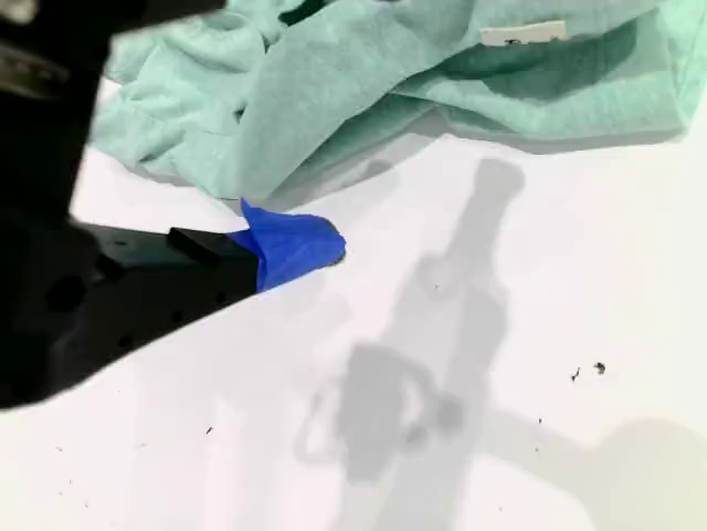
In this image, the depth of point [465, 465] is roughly 15.0 cm.
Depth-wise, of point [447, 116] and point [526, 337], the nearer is point [526, 337].
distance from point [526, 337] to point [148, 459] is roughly 19.5 cm
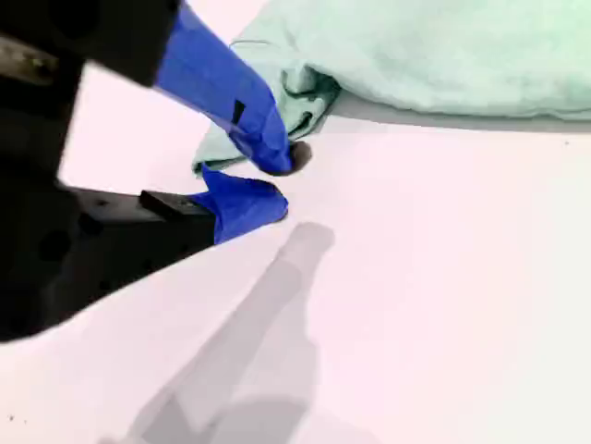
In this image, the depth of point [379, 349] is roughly 11.3 cm.
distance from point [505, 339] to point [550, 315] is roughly 1.2 cm
